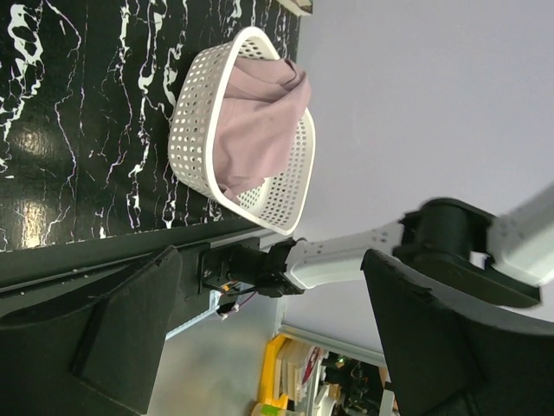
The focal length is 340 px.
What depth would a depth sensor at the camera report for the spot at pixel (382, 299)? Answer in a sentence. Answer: By my estimate, the spot at pixel (382, 299) is 128 millimeters from the camera.
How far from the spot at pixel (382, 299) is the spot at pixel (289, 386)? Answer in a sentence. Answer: From the spot at pixel (289, 386) to the spot at pixel (382, 299) it is 897 millimeters.
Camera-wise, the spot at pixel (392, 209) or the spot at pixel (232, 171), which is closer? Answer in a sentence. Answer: In the comparison between the spot at pixel (392, 209) and the spot at pixel (232, 171), the closer to the camera is the spot at pixel (232, 171).
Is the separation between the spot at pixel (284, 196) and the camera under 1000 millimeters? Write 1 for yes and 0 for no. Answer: 1
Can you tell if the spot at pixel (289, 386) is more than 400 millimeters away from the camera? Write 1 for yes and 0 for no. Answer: 1
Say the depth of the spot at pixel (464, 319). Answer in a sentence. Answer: From the lens, the spot at pixel (464, 319) is about 74 millimeters away.
